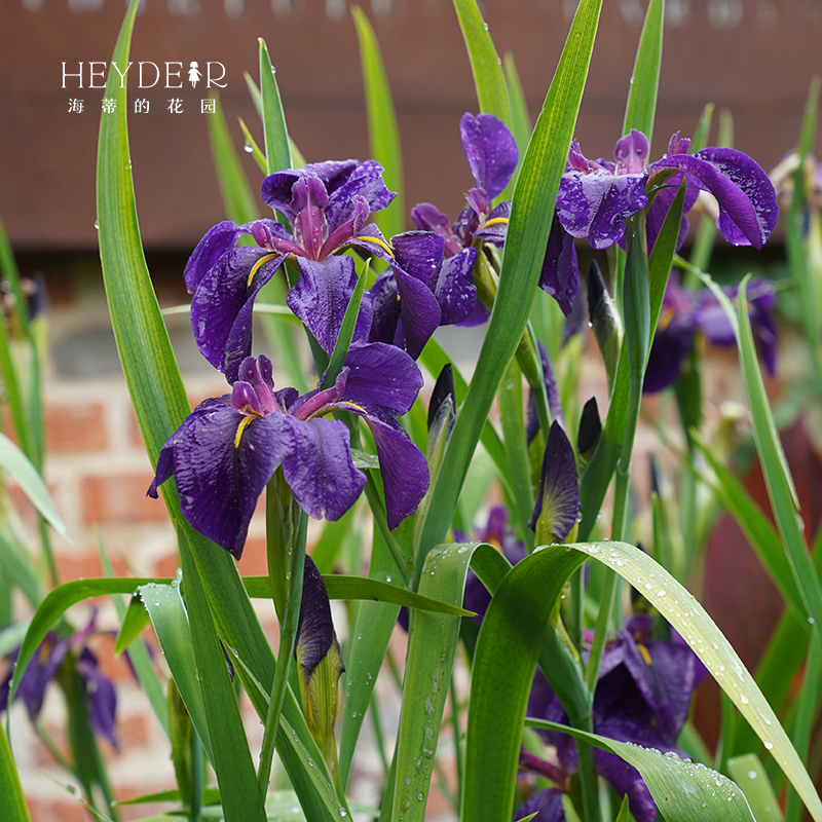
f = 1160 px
Give me the width of the green stalk at (291, 603), please. Reply in plain English. Answer: 0.9 cm or so.
Work out how far the purple iris flower at (294, 444) is from the camera's viewpoint. Reply in plain English. Answer: Depth: 47.4 cm.
Give the true size of the purple iris flower at (294, 444) along its longest axis. Reply in plain English. Answer: Probably 11.4 cm.
